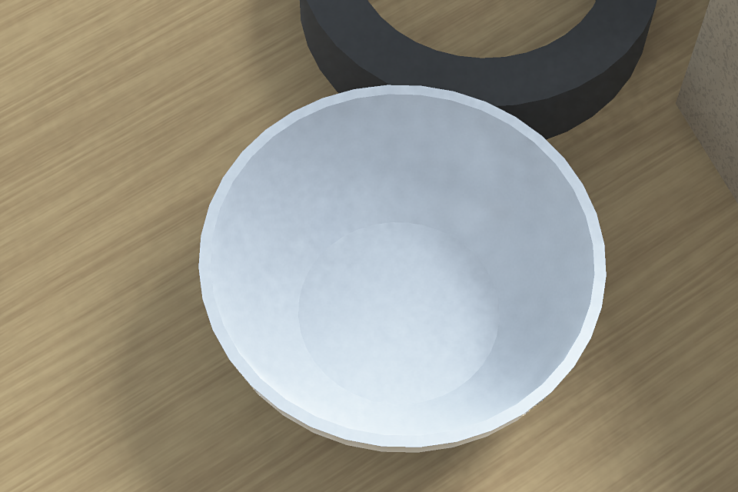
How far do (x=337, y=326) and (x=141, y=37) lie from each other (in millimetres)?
117

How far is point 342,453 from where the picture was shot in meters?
0.436

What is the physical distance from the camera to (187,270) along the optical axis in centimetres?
46.1

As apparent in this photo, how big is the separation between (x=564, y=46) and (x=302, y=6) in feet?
0.264

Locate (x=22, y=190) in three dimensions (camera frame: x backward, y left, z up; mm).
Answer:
(-472, 101, 16)

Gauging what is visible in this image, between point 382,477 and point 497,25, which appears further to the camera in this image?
point 497,25

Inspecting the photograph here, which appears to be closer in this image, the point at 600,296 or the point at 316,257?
the point at 600,296

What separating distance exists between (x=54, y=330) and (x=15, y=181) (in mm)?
51

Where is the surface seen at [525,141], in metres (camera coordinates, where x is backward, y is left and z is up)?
(-0.440, -0.043, 0.029)

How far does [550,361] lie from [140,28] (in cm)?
17.0

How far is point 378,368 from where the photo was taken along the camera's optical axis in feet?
1.453

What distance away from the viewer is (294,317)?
0.449 metres

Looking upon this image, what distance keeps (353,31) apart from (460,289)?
0.269 feet

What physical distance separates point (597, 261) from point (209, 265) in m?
0.101

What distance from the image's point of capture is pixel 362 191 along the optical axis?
0.462m

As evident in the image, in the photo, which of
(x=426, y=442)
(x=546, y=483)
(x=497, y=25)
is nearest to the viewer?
(x=426, y=442)

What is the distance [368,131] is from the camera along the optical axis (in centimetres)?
45.4

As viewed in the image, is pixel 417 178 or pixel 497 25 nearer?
pixel 417 178

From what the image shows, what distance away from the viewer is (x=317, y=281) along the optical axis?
455 mm

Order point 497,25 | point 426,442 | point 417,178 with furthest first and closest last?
1. point 497,25
2. point 417,178
3. point 426,442

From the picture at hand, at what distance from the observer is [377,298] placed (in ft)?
1.486

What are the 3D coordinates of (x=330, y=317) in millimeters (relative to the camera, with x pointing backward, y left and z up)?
(-450, 11, -20)

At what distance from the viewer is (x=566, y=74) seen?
1.524ft
